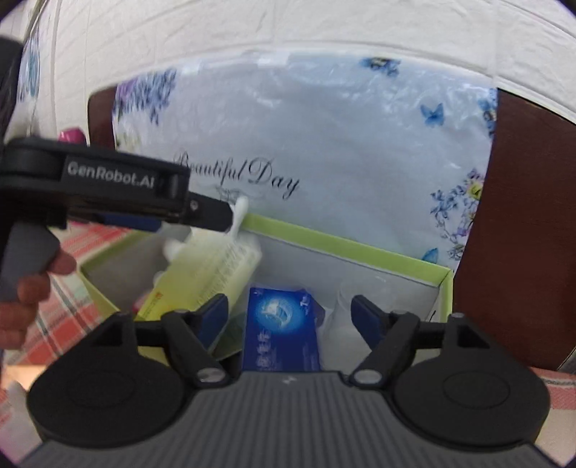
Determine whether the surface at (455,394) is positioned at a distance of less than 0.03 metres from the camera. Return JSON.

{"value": false}

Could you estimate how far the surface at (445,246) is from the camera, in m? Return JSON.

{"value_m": 0.196}

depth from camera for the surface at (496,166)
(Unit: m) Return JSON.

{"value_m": 0.151}

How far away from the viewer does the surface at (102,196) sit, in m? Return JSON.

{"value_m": 0.102}

